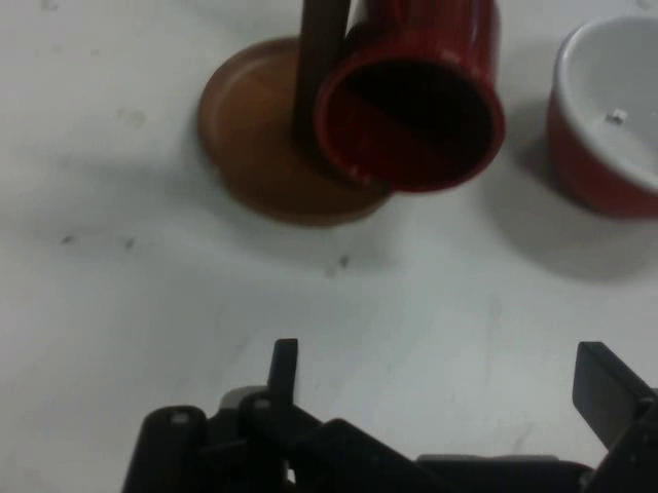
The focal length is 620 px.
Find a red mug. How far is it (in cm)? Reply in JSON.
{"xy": [409, 117], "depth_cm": 38.9}
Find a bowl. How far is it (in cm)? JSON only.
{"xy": [604, 98], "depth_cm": 45.6}
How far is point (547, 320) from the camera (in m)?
0.383
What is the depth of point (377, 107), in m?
0.390
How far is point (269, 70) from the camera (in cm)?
43.3
